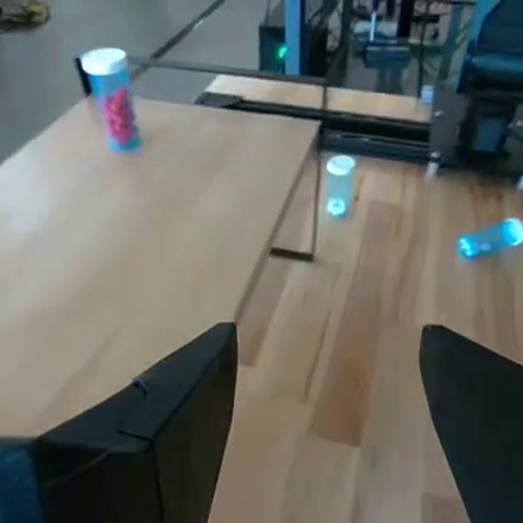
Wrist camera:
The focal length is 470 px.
1. Is it necessary for the pink bottle at 114,116 to move right to become aligned with the motionless gripper? Answer yes or no.
Yes.
2. Moving 0.5 meters along the pointing direction, do the gripper's fingertips overshoot the pink bottle at 114,116? Answer yes or no.
Yes.
